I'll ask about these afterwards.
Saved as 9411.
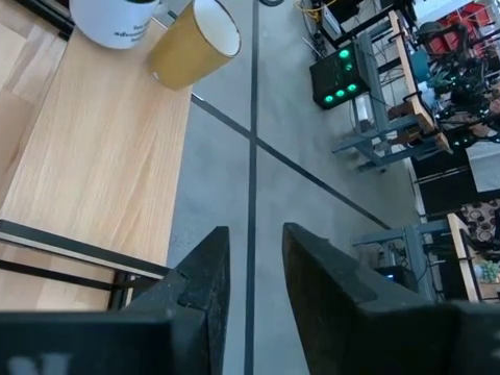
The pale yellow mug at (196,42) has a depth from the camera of 1.5 feet.
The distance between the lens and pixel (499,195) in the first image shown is 14.9 feet.
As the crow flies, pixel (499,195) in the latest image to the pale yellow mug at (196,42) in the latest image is 17.0 feet.
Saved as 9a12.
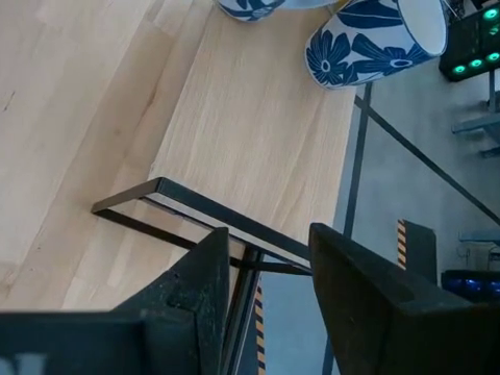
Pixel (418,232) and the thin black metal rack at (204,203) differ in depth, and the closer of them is the thin black metal rack at (204,203).
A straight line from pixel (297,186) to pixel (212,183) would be 0.3 feet long.
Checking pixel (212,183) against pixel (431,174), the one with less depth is pixel (212,183).
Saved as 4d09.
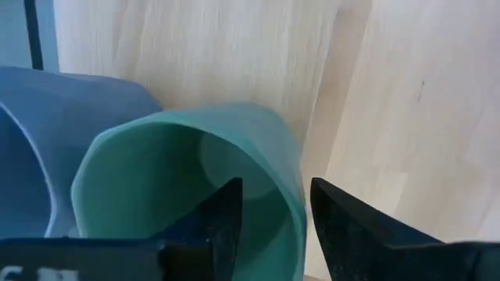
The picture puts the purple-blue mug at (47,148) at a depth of 0.3 feet.
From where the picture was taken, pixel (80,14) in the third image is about 0.6 feet away.
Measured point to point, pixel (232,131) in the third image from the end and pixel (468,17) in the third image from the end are 10.0 feet apart.
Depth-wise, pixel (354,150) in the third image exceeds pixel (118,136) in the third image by 0.7 feet.
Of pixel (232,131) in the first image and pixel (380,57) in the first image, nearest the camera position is pixel (232,131) in the first image.
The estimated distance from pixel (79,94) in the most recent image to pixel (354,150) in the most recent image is 0.9 feet.
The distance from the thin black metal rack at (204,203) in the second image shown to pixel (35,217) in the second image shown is 0.7 feet.
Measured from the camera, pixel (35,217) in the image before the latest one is 1.0 feet away.
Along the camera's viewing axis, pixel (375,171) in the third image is 1.0 feet out.
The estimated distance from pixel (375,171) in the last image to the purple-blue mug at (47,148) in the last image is 1.0 feet.
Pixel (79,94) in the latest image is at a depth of 0.4 feet.
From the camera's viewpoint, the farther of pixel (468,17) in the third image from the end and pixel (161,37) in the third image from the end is pixel (468,17) in the third image from the end.
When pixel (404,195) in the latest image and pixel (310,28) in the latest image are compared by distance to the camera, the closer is pixel (310,28) in the latest image.
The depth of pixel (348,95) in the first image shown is 11.0 feet.
